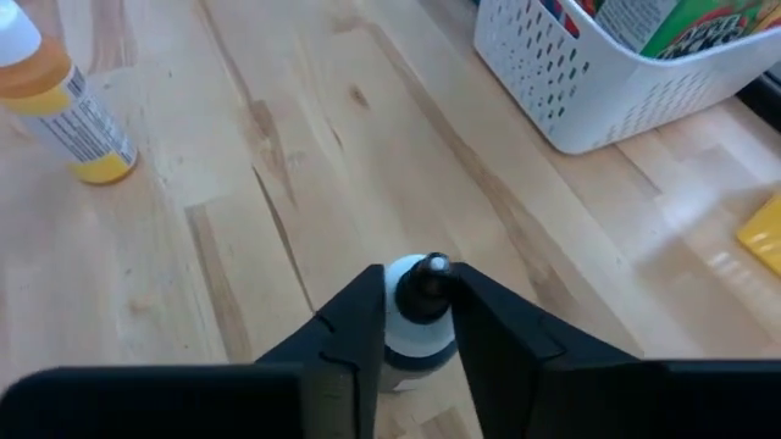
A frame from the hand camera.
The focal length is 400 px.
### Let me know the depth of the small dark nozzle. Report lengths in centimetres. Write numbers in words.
Nine centimetres

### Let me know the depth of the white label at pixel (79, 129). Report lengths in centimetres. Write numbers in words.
Nineteen centimetres

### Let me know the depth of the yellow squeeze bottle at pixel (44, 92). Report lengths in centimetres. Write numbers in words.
Seventeen centimetres

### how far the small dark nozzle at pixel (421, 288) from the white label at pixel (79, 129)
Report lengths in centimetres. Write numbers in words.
Twenty centimetres

